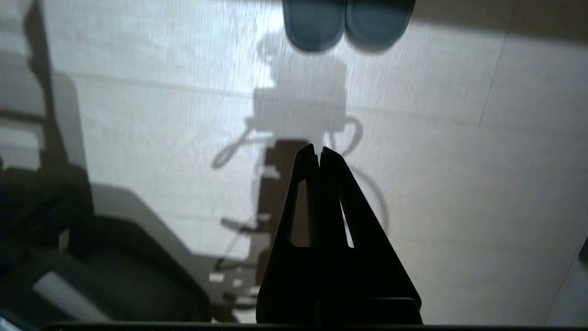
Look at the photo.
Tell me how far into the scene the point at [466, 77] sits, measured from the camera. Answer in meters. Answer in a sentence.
From the viewpoint of this photo, the point at [466, 77] is 0.409m away.
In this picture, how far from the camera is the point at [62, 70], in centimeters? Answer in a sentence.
The distance from the camera to the point at [62, 70] is 39.5cm.
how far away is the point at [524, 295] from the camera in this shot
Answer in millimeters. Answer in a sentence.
From the lens, the point at [524, 295] is about 522mm away.
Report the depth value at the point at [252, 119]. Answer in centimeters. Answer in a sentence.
The distance between the lens and the point at [252, 119] is 42.0cm.
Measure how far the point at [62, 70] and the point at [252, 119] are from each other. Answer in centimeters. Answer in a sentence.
As the crow flies, the point at [62, 70] to the point at [252, 119] is 26.3cm.
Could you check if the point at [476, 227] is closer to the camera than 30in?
yes
